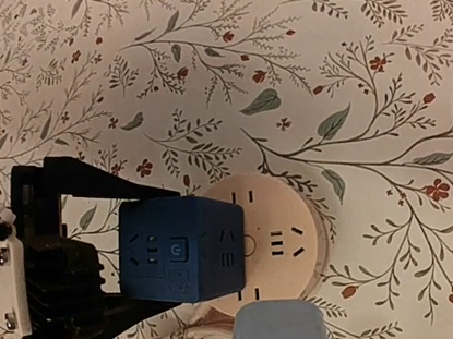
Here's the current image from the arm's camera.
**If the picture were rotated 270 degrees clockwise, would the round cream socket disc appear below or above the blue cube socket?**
above

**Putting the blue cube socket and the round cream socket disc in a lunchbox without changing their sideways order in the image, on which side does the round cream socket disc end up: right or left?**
right

